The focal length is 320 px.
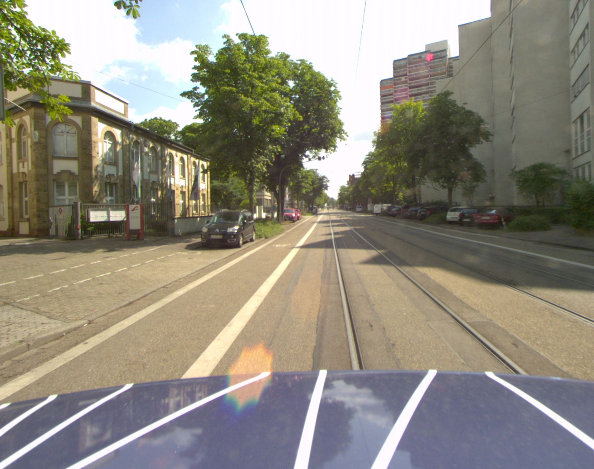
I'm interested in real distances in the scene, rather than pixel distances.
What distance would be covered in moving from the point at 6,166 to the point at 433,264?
1053 inches

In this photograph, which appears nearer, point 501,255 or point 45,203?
point 501,255

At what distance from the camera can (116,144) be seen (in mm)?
23338

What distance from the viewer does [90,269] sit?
10.2 metres

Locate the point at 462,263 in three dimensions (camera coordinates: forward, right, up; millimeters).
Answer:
(8849, 4718, -817)

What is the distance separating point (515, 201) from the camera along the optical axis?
3214 cm

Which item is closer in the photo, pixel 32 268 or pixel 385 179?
pixel 32 268

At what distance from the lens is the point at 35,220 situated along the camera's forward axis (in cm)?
2020

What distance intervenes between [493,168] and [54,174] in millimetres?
44188

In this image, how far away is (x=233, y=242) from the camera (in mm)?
14077

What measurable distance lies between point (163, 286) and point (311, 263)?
406cm

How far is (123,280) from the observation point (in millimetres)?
8765

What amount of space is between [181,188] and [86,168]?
1246cm

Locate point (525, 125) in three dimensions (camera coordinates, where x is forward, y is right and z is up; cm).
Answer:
(2665, 2060, 976)

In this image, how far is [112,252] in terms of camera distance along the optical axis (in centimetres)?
1374

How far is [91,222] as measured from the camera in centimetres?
1787

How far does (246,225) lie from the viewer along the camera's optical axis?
15.0 metres

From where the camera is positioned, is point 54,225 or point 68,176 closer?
point 54,225

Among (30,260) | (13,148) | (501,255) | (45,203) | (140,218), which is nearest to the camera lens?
(501,255)

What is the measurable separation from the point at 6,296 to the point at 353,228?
19786 mm

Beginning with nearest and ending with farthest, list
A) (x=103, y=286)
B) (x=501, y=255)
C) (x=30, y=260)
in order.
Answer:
1. (x=103, y=286)
2. (x=501, y=255)
3. (x=30, y=260)

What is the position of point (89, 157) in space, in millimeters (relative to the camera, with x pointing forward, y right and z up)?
(20790, -12606, 4831)

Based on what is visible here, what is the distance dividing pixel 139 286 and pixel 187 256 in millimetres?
4804
